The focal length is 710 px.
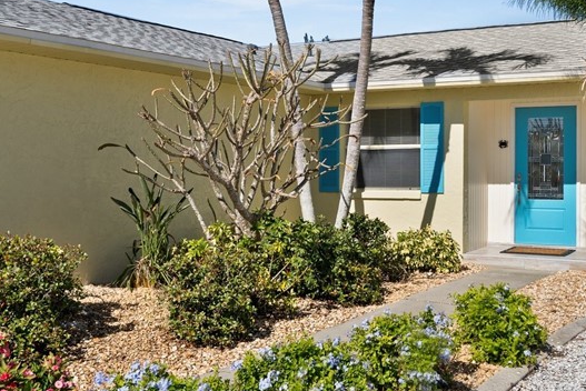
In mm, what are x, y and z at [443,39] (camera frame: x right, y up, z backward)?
(2922, 3039, -13470)

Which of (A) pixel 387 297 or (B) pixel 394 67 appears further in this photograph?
(B) pixel 394 67

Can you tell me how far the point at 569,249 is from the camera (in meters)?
10.9

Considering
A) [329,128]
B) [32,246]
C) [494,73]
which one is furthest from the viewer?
[329,128]

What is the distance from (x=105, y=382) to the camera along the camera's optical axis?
4095mm

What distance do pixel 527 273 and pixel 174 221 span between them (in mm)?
4940

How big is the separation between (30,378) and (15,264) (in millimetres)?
3185

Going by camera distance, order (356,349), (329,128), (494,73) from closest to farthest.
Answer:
(356,349)
(494,73)
(329,128)

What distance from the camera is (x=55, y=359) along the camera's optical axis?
12.9ft

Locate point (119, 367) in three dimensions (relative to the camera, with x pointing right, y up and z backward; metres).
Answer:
(-1.37, -1.37, -6.04)

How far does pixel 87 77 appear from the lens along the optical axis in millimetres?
9234

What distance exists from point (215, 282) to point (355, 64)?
721 centimetres

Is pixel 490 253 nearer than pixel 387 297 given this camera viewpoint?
No

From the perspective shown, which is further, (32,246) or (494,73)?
(494,73)

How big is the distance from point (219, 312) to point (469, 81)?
5.70 meters

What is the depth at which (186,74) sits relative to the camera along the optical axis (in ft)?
25.0

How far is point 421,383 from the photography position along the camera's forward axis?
15.2ft

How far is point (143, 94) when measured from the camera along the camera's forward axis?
32.8 ft

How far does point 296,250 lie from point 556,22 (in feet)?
27.2

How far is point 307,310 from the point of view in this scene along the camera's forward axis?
24.5ft

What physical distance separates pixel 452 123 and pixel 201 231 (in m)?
4.15

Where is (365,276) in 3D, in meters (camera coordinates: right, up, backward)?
(0.82, -0.89, -7.93)

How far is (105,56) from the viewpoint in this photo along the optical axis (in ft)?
28.2
